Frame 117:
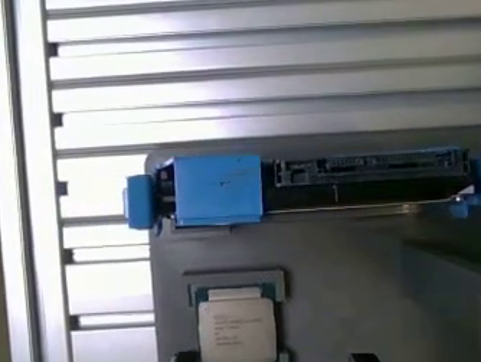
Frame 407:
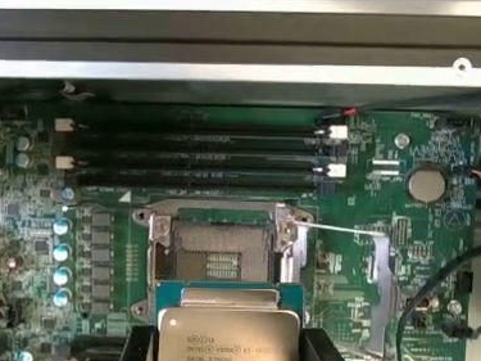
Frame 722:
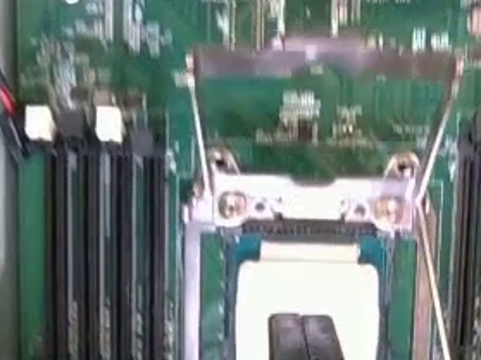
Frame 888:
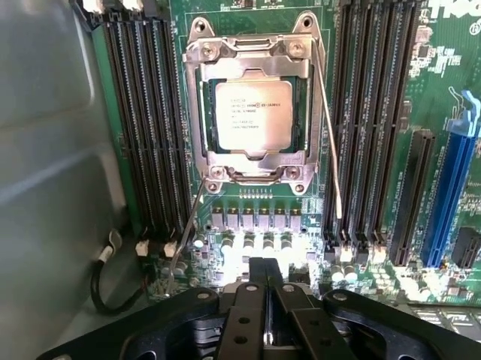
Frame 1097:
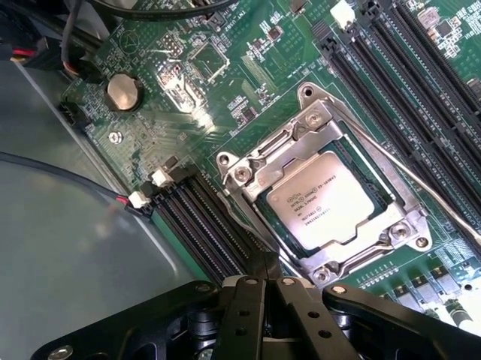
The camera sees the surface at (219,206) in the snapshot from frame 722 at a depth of 21 centimeters.
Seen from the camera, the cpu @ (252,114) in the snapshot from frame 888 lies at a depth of 17 centimeters.
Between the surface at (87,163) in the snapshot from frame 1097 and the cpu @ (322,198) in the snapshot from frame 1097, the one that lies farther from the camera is the surface at (87,163) in the snapshot from frame 1097.
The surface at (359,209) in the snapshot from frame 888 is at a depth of 19 centimeters.
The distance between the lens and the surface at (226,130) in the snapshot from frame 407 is 29 centimeters.
